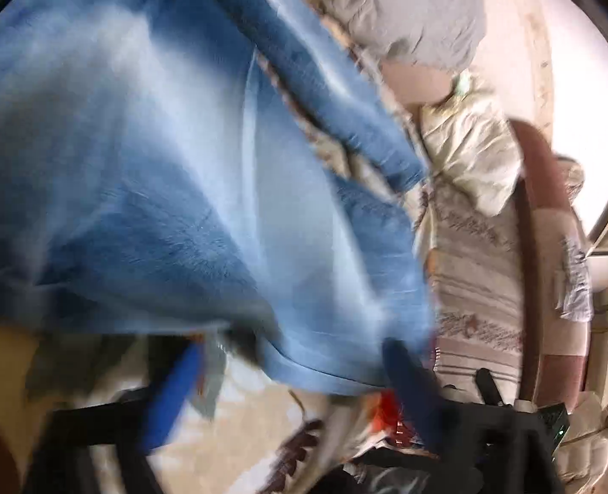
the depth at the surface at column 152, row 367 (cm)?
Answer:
approx. 9.7 centimeters
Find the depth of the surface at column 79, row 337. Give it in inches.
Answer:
approx. 2.9 inches
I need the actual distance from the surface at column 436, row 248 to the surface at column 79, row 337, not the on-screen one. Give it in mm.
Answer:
approx. 612 millimeters
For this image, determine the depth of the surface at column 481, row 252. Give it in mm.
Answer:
approx. 534 millimeters
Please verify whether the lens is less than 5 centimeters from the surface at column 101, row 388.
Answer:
no
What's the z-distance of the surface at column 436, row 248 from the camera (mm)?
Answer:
approx. 541 millimeters
